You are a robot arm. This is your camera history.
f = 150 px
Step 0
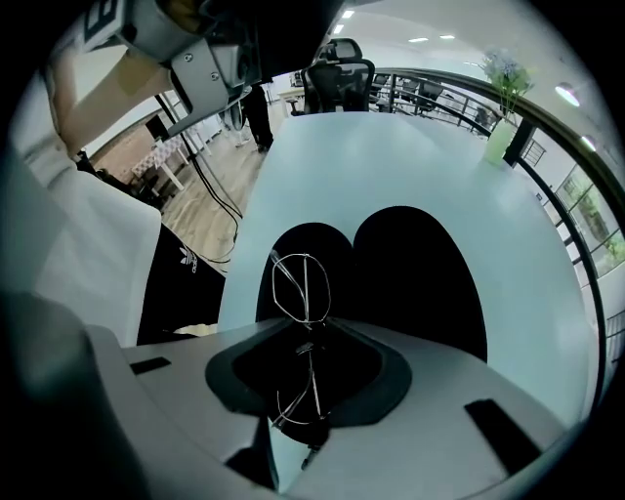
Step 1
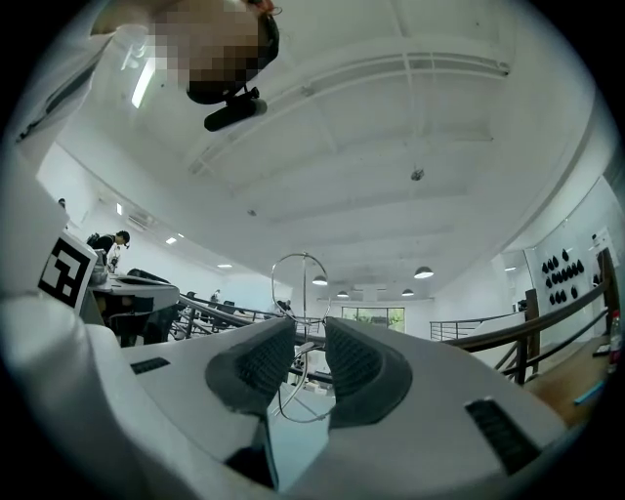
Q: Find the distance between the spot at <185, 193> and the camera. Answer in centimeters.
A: 240.9
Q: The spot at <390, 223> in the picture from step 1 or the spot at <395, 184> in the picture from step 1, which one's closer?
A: spot at <395, 184> in the picture from step 1
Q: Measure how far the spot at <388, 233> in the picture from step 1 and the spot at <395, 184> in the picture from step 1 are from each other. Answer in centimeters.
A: 168.6
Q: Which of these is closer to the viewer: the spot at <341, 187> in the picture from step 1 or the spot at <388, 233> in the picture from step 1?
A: spot at <341, 187> in the picture from step 1
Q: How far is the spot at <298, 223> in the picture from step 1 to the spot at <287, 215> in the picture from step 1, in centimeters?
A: 39.6
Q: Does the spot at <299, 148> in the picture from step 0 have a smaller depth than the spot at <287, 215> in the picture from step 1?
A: yes
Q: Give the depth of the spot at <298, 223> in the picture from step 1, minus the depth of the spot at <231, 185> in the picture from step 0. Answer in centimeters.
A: 266.2
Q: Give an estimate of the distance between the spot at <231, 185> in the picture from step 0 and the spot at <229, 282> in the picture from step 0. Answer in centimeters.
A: 170.0
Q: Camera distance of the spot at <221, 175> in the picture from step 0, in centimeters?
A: 162.8
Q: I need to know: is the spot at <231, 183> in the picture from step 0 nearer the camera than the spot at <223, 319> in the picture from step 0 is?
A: no
